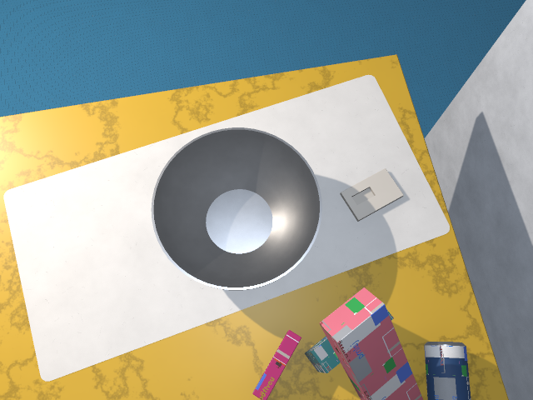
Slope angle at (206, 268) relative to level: 47°
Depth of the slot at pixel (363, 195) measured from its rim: 0.6 cm
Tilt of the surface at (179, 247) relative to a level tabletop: 52°
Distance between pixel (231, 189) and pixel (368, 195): 21.1 cm
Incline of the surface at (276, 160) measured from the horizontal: 55°
